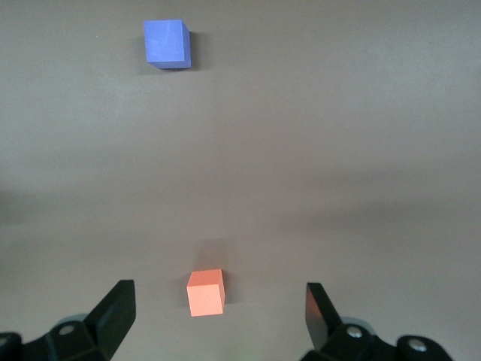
Query: If the camera swivels sideways, in which direction, left or right, does the purple block at pixel (166, 43) get centred before it is lost? Return JSON.
Result: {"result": "left"}
Query: To centre the purple block at pixel (166, 43) by trimming the frame, which side should I trim, right or left? Return JSON.
Result: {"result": "right"}
